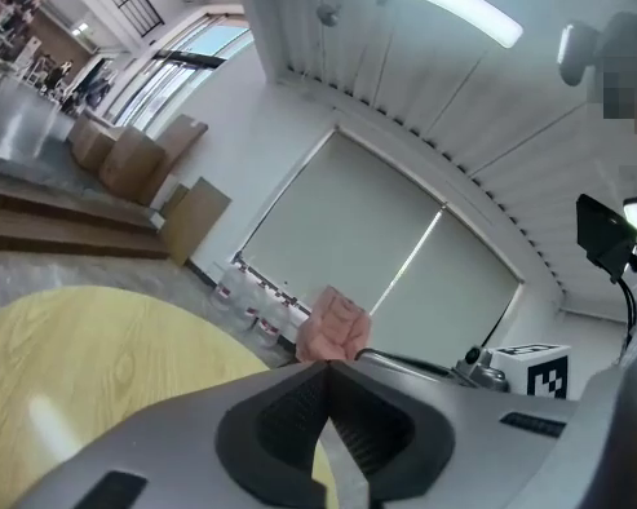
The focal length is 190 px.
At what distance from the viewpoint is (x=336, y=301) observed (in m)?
2.003

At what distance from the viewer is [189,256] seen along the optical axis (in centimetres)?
209.5

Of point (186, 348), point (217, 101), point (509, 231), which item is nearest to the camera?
point (186, 348)

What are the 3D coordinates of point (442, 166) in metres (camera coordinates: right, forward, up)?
(1.436, 1.954, 1.061)

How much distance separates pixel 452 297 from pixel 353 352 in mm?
1492

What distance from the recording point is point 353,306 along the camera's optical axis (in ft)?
6.625

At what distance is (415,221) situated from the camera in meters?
2.213

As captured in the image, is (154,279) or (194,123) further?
(194,123)

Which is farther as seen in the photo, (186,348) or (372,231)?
(372,231)

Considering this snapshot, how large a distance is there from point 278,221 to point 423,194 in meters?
1.825

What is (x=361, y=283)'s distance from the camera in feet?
7.105

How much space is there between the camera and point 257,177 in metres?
2.152

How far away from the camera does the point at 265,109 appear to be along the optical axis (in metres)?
2.218

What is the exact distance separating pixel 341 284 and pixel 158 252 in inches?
80.89

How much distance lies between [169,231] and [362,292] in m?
2.407

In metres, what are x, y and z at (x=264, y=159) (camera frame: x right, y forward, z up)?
(-0.642, 2.165, 1.123)

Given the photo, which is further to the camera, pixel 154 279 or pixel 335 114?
pixel 335 114

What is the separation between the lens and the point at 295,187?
2.308 m

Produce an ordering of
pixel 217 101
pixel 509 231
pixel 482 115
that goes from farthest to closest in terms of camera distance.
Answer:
pixel 217 101 > pixel 509 231 > pixel 482 115

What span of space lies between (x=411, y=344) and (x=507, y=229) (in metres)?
1.926

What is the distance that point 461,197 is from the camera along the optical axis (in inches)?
80.12

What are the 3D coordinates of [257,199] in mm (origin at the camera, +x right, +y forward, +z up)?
(-684, 2132, 622)

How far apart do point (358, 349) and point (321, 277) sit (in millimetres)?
885
